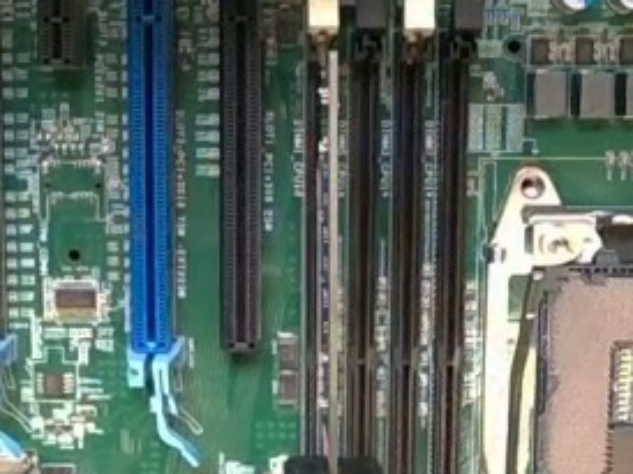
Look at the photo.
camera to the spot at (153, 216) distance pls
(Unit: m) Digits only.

0.209

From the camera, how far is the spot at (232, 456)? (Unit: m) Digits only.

0.227

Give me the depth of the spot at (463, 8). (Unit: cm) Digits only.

19.1

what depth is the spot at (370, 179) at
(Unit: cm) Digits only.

21.3

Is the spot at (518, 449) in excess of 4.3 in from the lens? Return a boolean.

True

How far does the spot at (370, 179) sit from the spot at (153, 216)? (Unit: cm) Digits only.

5.1

